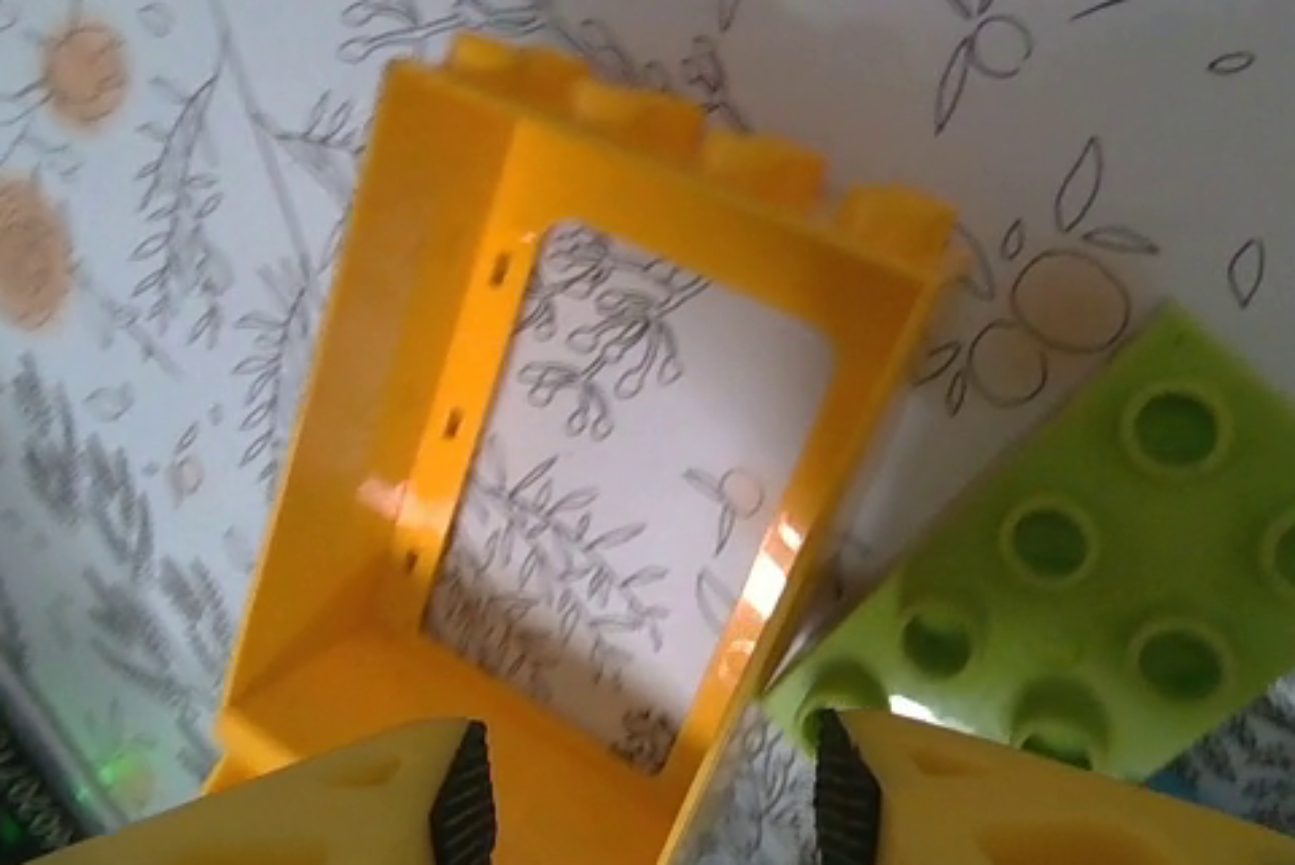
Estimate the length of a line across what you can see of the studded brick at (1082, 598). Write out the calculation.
Physical size ≈ 3.2 cm
Opposite edges: (975, 483), (1208, 733)
Size in pixels = √((1208 − 975)² + (733 − 483)²) = 342 px
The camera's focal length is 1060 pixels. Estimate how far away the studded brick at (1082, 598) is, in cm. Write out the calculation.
Distance from the camera = focal length × physical size / size in pixels = 1060 × 3.2 / 342 = 9.9 cm
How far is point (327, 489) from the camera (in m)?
0.14
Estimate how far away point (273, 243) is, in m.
0.17
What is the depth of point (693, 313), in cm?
14.1
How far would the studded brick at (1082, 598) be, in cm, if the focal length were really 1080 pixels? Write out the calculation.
Distance from the camera = focal length × physical size / size in pixels = 1080 × 3.2 / 342 = 10.1 cm
